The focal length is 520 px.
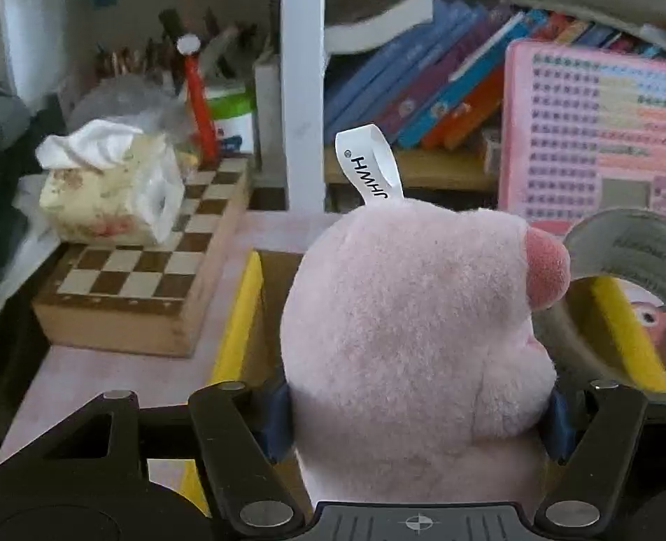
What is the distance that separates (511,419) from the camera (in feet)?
0.33

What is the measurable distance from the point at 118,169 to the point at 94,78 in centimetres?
40.5

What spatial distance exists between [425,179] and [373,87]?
12.5cm

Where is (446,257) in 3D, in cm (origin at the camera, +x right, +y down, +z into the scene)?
(2.3, -0.3, 10.5)

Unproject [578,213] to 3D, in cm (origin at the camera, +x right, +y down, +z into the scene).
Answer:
(27.6, -6.3, 54.6)

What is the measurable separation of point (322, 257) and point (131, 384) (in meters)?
0.34

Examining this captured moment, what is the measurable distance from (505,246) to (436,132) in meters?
0.54

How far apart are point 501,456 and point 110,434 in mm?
78

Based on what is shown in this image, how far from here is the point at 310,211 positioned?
1.961 feet

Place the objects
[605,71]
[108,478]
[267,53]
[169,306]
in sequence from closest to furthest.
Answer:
[108,478], [169,306], [605,71], [267,53]

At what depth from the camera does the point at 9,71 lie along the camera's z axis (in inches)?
22.57

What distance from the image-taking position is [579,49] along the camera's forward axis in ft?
1.65

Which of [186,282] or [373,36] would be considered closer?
[186,282]

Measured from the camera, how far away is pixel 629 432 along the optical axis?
0.245 feet

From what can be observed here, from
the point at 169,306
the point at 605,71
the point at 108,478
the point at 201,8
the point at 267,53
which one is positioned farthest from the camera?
the point at 201,8

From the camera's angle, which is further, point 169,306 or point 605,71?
point 605,71

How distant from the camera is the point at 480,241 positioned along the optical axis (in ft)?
0.34

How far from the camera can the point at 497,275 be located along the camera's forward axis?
102mm

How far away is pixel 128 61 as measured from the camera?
657mm

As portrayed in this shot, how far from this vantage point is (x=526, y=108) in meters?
0.52

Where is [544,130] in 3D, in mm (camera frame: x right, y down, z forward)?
(229, -153, 527)

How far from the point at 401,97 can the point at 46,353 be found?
47.2cm
